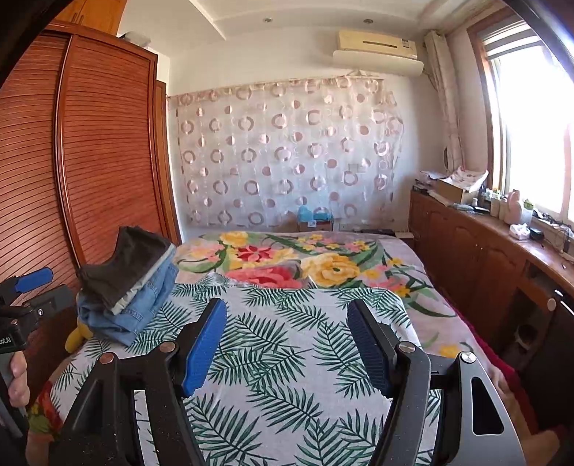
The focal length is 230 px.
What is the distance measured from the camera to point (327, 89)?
1.916 meters

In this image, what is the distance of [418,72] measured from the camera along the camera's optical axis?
1623 millimetres

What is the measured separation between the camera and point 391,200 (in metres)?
2.206

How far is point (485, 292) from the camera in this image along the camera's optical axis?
1053 millimetres

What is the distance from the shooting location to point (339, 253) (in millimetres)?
1407

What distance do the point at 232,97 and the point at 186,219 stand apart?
135.5 cm

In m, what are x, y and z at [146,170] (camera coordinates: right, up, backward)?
(-0.806, 0.371, -1.174)

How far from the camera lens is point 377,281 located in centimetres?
110.9

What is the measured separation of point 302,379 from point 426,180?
218.0cm

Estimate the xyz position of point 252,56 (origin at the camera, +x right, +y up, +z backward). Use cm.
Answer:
(-32.0, 171.1, -181.7)

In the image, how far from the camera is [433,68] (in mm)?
1510

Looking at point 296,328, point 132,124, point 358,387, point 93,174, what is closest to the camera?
point 358,387

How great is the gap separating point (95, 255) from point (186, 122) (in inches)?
68.87

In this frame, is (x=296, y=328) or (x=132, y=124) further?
(x=132, y=124)

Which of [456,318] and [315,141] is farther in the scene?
[315,141]

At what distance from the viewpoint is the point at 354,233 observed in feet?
5.602

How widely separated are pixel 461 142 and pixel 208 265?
90.44 inches

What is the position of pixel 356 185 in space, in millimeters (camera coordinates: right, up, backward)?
(669, 458, -2210)

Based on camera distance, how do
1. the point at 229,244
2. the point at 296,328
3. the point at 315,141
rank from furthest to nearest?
the point at 315,141, the point at 229,244, the point at 296,328

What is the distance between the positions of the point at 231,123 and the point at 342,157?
42.97 inches

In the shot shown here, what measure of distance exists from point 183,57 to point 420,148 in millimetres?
2596

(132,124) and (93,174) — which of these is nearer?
(93,174)

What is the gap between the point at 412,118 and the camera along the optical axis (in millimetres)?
1913
